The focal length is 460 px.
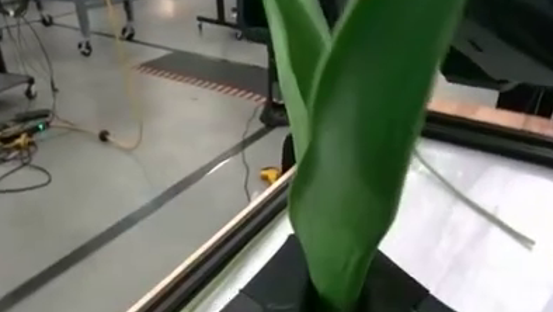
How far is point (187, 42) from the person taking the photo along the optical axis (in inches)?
161.84

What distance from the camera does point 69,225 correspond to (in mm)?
1897

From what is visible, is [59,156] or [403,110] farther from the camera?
[59,156]

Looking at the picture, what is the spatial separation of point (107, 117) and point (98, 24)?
2091 millimetres

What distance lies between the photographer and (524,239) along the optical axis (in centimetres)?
48.2

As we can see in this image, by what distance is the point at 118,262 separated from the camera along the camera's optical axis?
5.597ft

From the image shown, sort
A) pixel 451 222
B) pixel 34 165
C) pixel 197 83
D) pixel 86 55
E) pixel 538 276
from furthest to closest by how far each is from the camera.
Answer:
1. pixel 86 55
2. pixel 197 83
3. pixel 34 165
4. pixel 451 222
5. pixel 538 276

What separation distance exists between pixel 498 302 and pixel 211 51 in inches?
146.71

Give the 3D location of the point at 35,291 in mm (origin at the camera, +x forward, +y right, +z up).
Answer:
(1576, -847, -476)

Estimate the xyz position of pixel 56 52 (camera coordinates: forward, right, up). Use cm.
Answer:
(382.9, -183.6, 86.0)

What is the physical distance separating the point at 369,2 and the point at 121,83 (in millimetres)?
3445

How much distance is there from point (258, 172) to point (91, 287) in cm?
95.0

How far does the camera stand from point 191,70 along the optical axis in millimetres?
3502

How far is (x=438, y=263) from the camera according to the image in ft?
1.48

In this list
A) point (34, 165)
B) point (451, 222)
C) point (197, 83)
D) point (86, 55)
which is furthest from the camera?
point (86, 55)

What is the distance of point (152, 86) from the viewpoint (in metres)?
3.23

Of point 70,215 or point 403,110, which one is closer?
point 403,110

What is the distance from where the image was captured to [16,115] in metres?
2.78

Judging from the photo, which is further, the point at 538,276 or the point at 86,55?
the point at 86,55

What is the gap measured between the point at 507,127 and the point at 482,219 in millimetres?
246

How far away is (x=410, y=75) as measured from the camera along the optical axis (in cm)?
6.8

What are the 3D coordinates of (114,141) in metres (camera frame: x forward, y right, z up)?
(2.543, -0.904, 0.081)

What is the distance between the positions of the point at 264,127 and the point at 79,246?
4.094 feet
